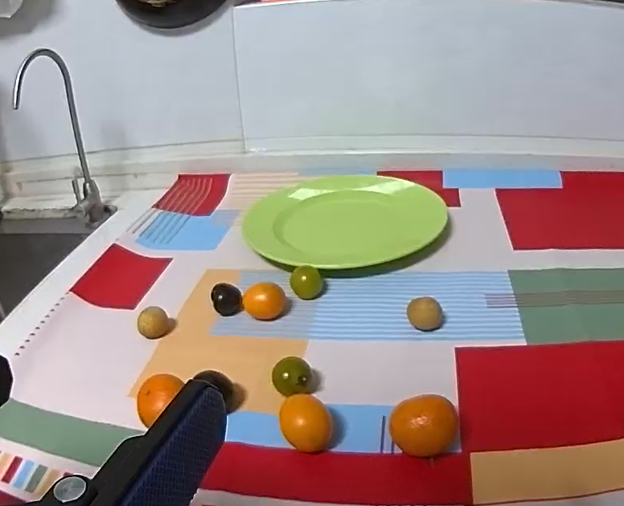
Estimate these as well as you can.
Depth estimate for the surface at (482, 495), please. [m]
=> 0.238 metres.
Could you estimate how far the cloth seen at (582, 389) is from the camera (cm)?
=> 28.9 centimetres.
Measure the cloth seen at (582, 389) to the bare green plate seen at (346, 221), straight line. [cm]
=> 31.5 centimetres.
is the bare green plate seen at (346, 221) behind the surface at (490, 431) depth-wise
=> Yes.
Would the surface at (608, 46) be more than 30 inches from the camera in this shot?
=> No.
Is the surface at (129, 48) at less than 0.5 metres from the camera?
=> No.
